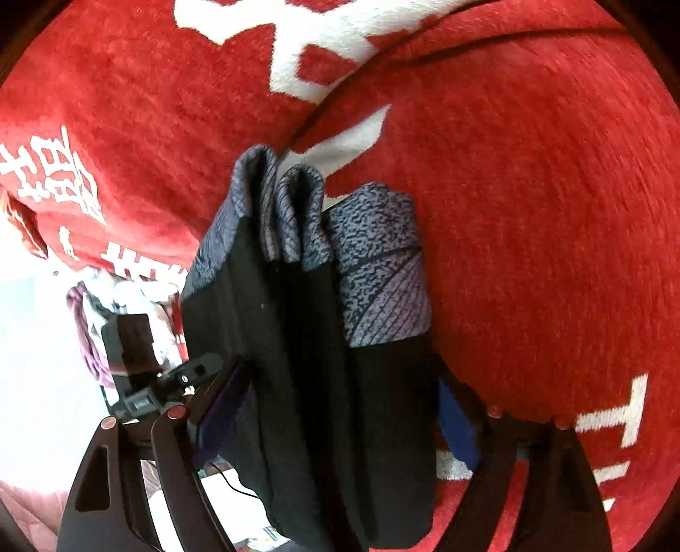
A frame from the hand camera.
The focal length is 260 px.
How much distance separates the camera from the point at (x=327, y=498)?
A) 0.101 metres
B) 0.202 metres
A
Distance of the point at (x=460, y=483) from the lens?
A) 0.051 metres
B) 0.093 metres
B
camera to the point at (x=384, y=407) distance pls
A) 0.098 metres
B) 0.472 metres
C) 0.215 metres
A
From the camera, how far is the point at (x=382, y=350)?
A) 0.040 metres
B) 0.102 metres
C) 0.064 metres
B
Need depth of the point at (x=437, y=103) from the camera.
A) 0.195 metres
B) 0.099 metres
C) 0.385 metres
B
